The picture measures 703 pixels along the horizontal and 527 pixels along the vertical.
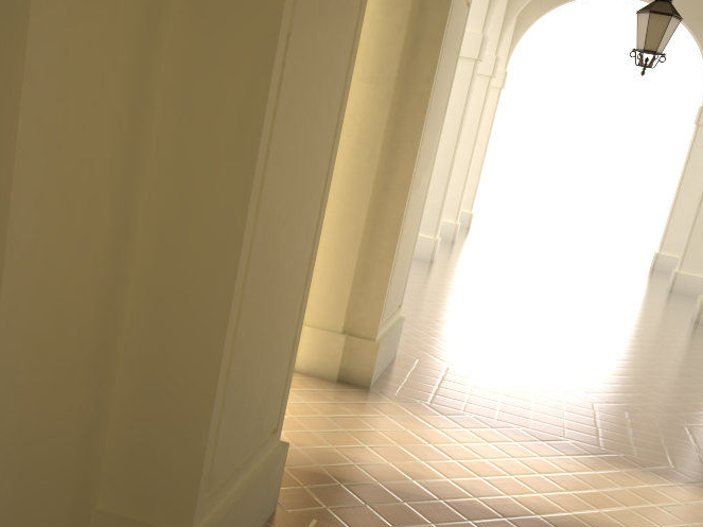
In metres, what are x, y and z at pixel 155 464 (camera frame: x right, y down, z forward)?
(-0.85, 0.87, 3.93)

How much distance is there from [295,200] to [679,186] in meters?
20.9

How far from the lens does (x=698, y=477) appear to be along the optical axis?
7730 mm

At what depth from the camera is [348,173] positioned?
8097 mm

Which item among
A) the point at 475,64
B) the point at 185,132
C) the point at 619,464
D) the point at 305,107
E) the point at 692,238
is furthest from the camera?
the point at 692,238

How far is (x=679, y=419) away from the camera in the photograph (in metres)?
9.52

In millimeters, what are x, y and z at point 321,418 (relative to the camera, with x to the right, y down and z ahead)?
(-231, 1213, 7211)

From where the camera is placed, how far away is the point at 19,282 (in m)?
2.97

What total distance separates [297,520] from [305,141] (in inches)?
88.9

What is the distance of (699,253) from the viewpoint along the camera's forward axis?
1998cm

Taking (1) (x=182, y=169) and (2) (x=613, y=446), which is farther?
(2) (x=613, y=446)

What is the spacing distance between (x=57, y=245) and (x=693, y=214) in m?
18.8

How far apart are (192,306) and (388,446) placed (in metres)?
3.42

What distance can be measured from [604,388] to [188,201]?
24.4 feet

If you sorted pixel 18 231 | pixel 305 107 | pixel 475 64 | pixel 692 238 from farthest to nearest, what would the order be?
pixel 692 238 → pixel 475 64 → pixel 305 107 → pixel 18 231

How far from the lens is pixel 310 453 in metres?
6.40

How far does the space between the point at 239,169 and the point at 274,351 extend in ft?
4.13

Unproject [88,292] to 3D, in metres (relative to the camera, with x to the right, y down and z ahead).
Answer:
(-1.00, 0.11, 3.48)

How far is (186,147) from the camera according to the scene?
374 centimetres

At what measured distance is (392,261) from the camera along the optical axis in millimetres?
8203

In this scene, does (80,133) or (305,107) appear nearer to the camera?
(80,133)

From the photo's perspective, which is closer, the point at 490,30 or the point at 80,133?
the point at 80,133

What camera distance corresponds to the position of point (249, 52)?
364 centimetres
